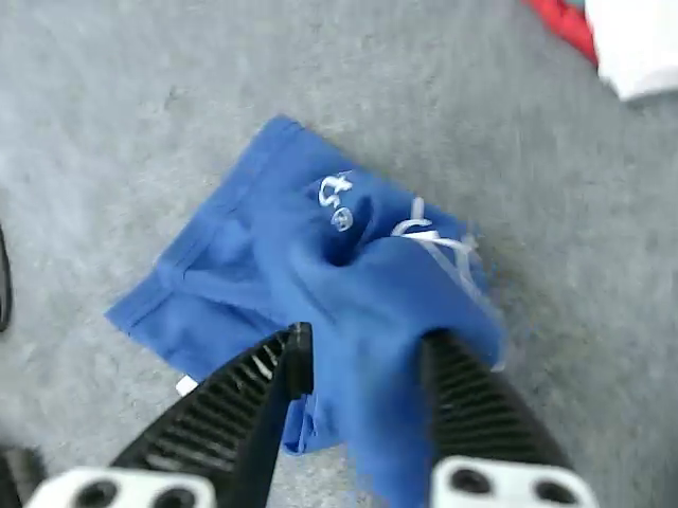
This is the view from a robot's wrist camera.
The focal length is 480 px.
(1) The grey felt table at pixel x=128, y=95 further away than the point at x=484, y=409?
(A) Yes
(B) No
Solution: (A) Yes
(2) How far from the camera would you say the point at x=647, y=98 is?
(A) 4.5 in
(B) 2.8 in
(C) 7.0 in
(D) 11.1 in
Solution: (D) 11.1 in
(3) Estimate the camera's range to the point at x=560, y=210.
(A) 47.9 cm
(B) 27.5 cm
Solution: (B) 27.5 cm
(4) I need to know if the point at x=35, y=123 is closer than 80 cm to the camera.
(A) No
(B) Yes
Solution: (B) Yes
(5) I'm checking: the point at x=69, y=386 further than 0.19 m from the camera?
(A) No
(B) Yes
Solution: (B) Yes
